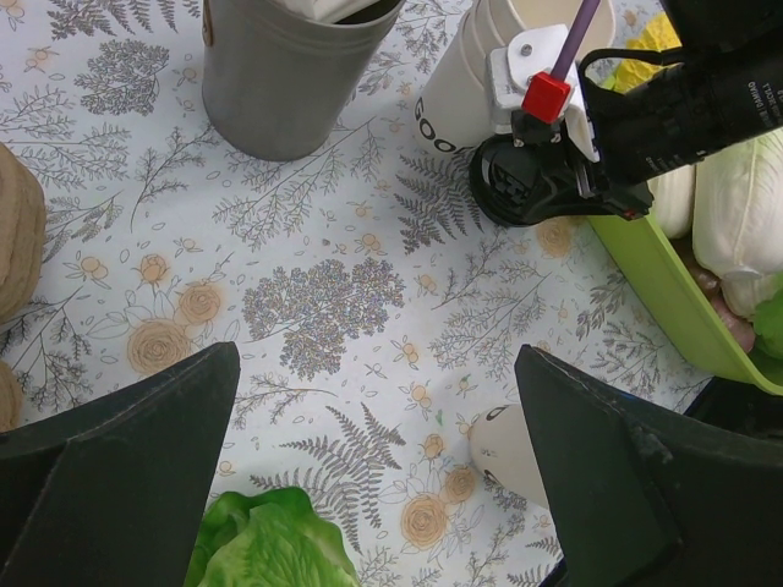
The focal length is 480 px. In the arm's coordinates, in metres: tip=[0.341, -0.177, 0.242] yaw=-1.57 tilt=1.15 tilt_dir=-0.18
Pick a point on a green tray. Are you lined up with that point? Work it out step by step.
Green tray: pixel (656, 274)
Where the gripper would land if lowered straight down: (264, 387)
Gap right in the image ≈ 0.348 m
Gap up in the image ≈ 0.111 m
Image right, in the arm's axes = (cos(yaw), sin(yaw)) = (cos(-1.57), sin(-1.57)) = (0.001, -1.000)
Image up, in the arm's axes = (-sin(yaw), cos(yaw)) = (1.000, 0.001)
Move = gap right × image right + gap up × image up = 0.348 × (0.001, -1.000) + 0.111 × (1.000, 0.001) = (0.111, -0.348) m
New position = tip + move = (0.341, -0.177) + (0.111, -0.348) = (0.452, -0.525) m
Distance to move = √(0.111² + (-0.348)²) = 0.365 m
Lined up (within 0.02 m)? 0.365 ≥ 0.02, so no
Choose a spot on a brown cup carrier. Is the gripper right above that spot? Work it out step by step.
Brown cup carrier: pixel (22, 208)
Where the gripper would land if lowered straight down: (264, 387)
Gap right in the image ≈ -0.141 m
Gap up in the image ≈ 0.083 m
Image right, in the arm's axes = (cos(yaw), sin(yaw)) = (cos(-1.57), sin(-1.57)) = (0.001, -1.000)
Image up, in the arm's axes = (-sin(yaw), cos(yaw)) = (1.000, 0.001)
Move = gap right × image right + gap up × image up = -0.141 × (0.001, -1.000) + 0.083 × (1.000, 0.001) = (0.083, 0.141) m
New position = tip + move = (0.341, -0.177) + (0.083, 0.141) = (0.424, -0.036) m
Distance to move = √(0.083² + 0.141²) = 0.164 m
Lined up (within 0.02 m)? 0.164 ≥ 0.02, so no
